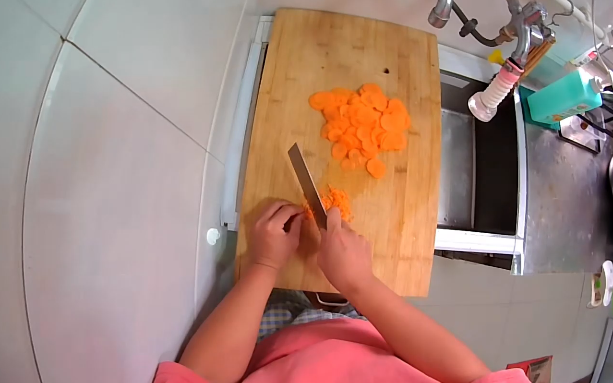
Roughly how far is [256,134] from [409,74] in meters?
0.333

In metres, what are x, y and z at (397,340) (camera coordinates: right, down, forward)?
(0.114, 0.186, 0.324)

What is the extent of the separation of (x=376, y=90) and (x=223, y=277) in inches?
18.41

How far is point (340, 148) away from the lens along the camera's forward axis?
0.520 metres

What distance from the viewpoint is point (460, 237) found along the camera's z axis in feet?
1.797

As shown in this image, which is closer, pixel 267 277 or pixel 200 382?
pixel 200 382

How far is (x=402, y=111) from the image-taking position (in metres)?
0.529

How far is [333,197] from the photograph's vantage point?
20.08 inches

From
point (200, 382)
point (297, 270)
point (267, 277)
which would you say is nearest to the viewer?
point (200, 382)

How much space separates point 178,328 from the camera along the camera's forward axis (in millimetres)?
329

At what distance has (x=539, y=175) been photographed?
0.560 metres

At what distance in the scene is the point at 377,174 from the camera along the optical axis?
51.8 cm

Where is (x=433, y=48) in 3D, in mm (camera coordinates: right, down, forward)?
(279, -325, 562)

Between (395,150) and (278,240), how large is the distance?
271mm

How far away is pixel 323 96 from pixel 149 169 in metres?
0.324

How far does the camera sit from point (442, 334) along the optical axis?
310 mm

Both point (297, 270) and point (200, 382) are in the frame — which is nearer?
point (200, 382)

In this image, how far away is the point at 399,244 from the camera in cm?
51.3

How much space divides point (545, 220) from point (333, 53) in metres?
0.638

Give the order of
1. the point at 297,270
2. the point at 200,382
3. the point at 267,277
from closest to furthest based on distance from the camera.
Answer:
the point at 200,382 < the point at 267,277 < the point at 297,270

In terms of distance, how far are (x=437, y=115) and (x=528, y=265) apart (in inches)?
16.75

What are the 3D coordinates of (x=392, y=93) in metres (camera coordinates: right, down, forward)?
(0.166, -0.195, 0.539)
